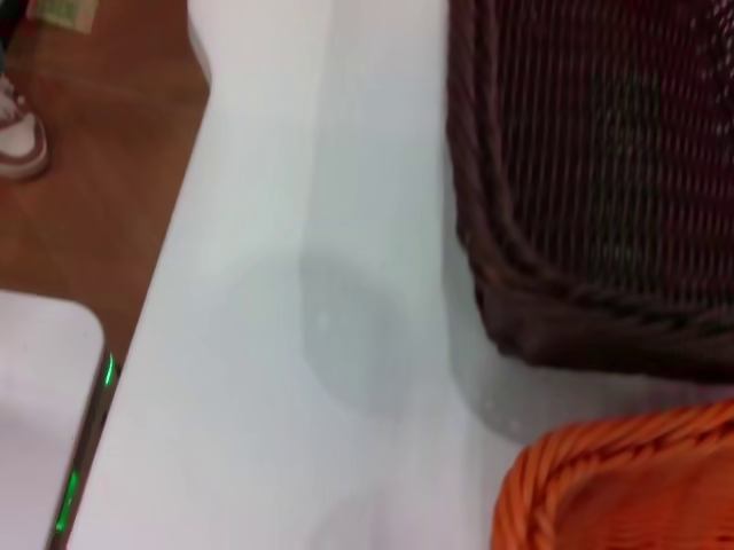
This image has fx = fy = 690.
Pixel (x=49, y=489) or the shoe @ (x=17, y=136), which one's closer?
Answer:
Pixel (x=49, y=489)
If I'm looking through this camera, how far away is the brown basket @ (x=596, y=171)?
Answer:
Roughly 33.6 centimetres
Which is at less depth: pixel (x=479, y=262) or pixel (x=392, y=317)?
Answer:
Pixel (x=479, y=262)
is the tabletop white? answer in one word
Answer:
yes
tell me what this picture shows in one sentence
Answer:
a dark brown woven basket and an orange one sit on a white surface, with a brown floor and part of a shoe visible off to the left.
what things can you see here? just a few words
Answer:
two woven baskets, a white table, part of a shoe
